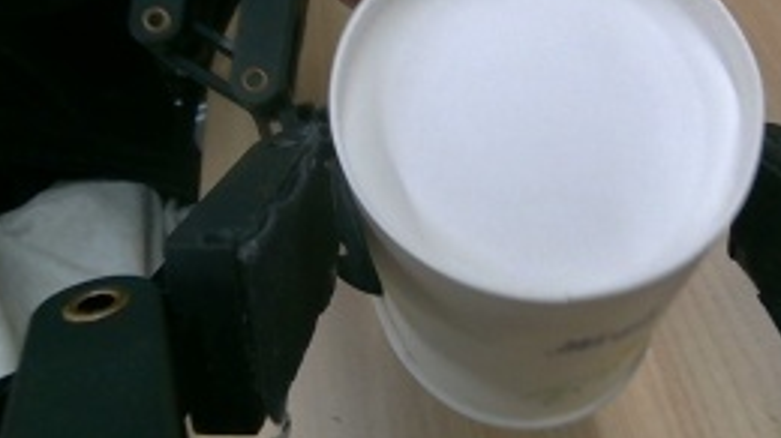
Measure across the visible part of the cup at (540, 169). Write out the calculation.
Real span ≈ 5.3 cm
Edge pixels: (342, 34), (689, 270)
Apparent span = √((689 − 342)² + (270 − 34)²) = 420 px
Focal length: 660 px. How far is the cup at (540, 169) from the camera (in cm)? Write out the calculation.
Distance from the camera = focal length × real span / apparent span = 660 × 5.3 / 420 = 8.3 cm
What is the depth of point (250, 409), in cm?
7.0
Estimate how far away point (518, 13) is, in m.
0.09
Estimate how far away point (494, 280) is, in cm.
7.6
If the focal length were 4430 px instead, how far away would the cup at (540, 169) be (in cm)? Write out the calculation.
Distance from the camera = focal length × real span / apparent span = 4430 × 5.3 / 420 = 55.9 cm
